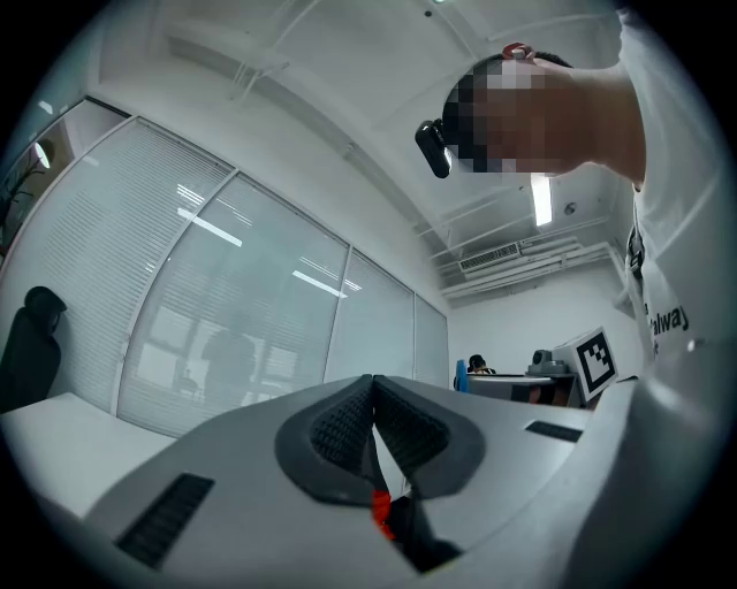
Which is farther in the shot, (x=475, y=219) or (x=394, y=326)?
(x=475, y=219)

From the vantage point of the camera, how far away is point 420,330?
6.591 ft

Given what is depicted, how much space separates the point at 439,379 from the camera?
83.20 inches

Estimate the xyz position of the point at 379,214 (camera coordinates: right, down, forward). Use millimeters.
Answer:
(115, -902, 1926)

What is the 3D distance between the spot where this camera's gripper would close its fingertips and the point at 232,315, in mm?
943

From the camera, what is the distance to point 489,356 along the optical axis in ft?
7.182

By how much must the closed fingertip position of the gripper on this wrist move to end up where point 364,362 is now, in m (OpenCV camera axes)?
(-0.047, 0.496, 1.171)

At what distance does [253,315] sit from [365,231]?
124.9cm

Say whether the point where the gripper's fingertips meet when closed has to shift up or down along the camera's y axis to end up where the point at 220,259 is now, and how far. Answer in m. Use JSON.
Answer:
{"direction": "up", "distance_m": 0.223}

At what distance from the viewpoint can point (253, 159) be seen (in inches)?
36.59

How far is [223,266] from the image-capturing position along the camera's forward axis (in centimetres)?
74.8

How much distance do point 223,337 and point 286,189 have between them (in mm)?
1070

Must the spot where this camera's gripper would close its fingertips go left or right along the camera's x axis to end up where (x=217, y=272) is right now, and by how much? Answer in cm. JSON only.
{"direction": "left", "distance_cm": 78.3}

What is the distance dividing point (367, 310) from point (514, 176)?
2.353 meters

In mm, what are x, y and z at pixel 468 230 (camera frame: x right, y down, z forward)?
(1472, -917, 2325)

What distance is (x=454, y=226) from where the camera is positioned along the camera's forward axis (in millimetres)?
2315

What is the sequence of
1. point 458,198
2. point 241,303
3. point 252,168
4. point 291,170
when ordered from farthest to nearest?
point 458,198 > point 291,170 > point 252,168 > point 241,303

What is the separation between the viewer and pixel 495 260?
2.051 metres

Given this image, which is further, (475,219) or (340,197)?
(475,219)

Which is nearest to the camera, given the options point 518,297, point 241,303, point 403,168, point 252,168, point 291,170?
point 241,303

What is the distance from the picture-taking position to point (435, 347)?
221.4cm

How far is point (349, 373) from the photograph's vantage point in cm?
116.1

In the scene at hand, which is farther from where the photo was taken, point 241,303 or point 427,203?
point 427,203

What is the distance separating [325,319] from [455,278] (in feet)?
8.325

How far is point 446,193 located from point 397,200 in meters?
0.631

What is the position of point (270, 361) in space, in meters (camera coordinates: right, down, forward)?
(-0.533, 0.377, 0.823)

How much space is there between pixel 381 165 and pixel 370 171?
198 mm
